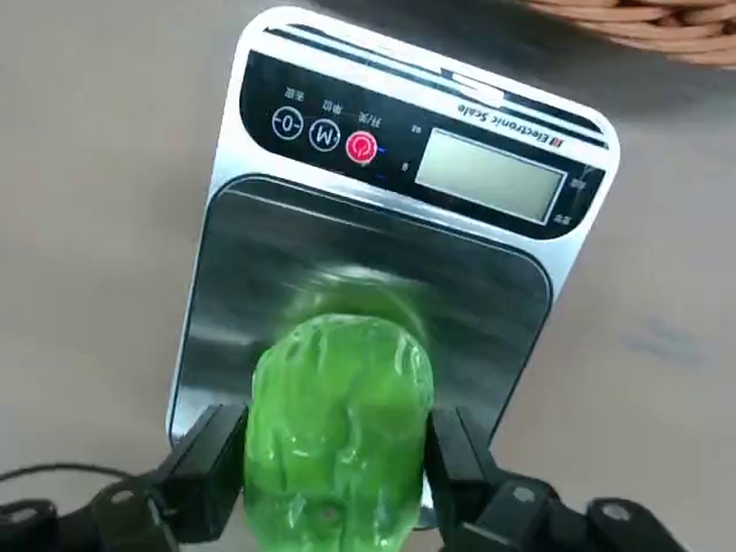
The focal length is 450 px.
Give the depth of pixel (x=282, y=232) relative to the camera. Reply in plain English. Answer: 17.4 centimeters or so.
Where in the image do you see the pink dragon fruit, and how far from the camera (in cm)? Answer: The camera can't see the pink dragon fruit from here.
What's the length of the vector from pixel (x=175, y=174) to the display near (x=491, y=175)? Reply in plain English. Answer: Looks like 13.3 centimeters.
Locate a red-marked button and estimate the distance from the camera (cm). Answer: (x=362, y=148), 16.8 centimeters
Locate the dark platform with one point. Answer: (x=460, y=312)
